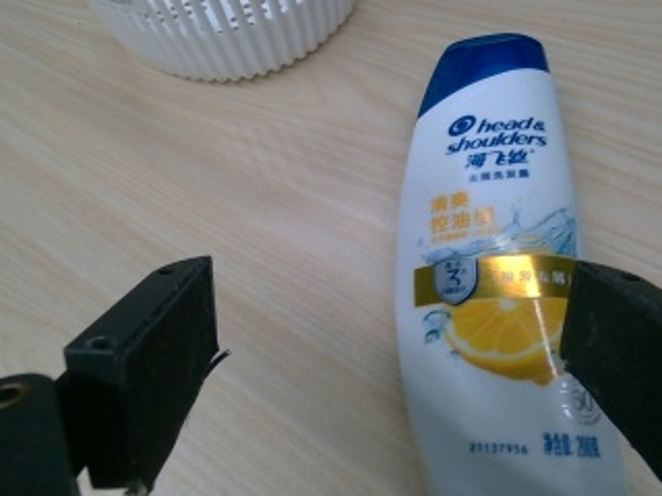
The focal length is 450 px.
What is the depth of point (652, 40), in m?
0.204
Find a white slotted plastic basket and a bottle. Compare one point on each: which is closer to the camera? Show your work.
White slotted plastic basket: pixel (212, 40), depth: about 20.1 cm
Bottle: pixel (514, 430), depth: about 11.2 cm
Compare the depths: 11.2 < 20.1
Answer: bottle
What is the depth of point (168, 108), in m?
0.230
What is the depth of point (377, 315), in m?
0.167
